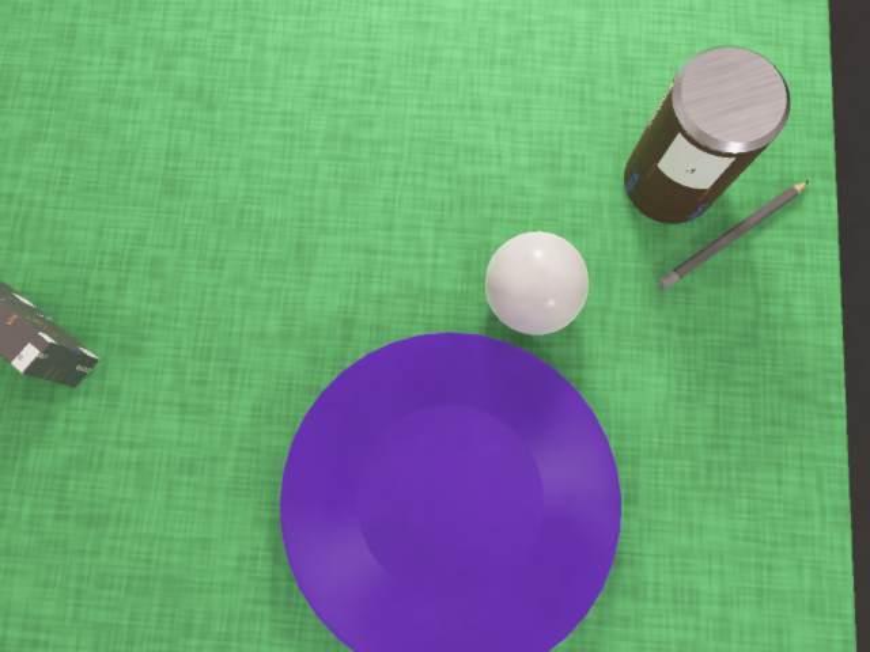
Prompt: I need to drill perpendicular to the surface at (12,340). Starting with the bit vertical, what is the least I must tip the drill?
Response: ~0°

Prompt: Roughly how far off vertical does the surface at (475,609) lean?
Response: ~69°

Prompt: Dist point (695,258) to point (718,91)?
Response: ~13.1 centimetres

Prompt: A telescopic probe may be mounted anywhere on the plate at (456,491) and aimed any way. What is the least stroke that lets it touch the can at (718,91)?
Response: ~13.2 centimetres

